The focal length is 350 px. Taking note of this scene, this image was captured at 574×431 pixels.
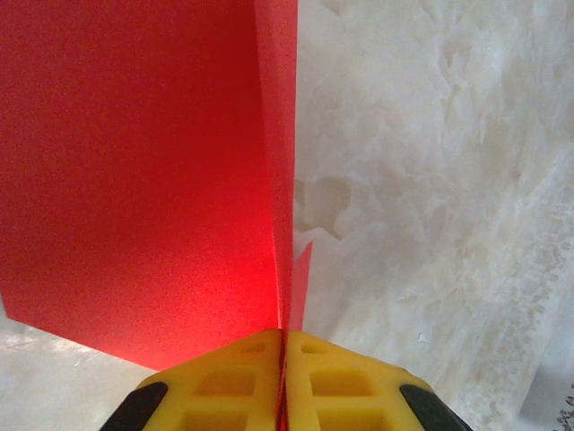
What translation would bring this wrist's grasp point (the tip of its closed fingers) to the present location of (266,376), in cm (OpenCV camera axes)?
(-0.4, -0.4, -2.7)

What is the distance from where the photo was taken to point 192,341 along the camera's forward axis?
0.410 ft

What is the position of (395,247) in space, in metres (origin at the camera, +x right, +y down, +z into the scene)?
(0.065, 0.016, 0.200)

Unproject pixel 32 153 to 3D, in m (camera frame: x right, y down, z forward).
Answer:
(-0.059, -0.015, 0.083)

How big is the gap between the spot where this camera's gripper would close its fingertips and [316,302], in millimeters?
79

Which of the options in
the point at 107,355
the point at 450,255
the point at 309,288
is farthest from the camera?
the point at 450,255

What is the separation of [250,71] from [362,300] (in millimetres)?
137

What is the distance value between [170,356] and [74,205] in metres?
0.063

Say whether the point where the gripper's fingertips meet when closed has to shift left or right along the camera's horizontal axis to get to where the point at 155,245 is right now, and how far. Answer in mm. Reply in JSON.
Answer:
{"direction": "left", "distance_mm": 39}

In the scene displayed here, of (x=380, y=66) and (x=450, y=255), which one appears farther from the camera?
(x=450, y=255)

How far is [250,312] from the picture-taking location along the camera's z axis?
13.4 centimetres

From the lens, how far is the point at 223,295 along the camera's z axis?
0.125 m

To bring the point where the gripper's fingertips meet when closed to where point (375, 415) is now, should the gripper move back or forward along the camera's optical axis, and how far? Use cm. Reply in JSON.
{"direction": "back", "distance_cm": 3.6}

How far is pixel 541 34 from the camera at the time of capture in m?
0.242

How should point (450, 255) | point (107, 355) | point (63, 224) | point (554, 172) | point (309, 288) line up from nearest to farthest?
point (63, 224) → point (107, 355) → point (309, 288) → point (450, 255) → point (554, 172)

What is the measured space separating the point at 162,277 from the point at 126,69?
0.198 feet

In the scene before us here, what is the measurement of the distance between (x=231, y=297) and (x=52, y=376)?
5.9 centimetres

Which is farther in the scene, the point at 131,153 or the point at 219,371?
the point at 131,153

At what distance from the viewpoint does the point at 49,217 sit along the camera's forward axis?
8.9cm

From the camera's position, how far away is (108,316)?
0.348 feet

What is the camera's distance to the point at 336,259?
6.75 inches

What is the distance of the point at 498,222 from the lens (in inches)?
11.25

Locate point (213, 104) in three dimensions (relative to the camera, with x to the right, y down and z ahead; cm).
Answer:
(-2.0, -3.4, 10.4)

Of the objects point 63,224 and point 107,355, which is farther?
point 107,355

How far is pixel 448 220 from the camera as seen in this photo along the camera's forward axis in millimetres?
232

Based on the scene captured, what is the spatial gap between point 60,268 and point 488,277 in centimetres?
32.2

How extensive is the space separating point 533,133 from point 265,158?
26.8 cm
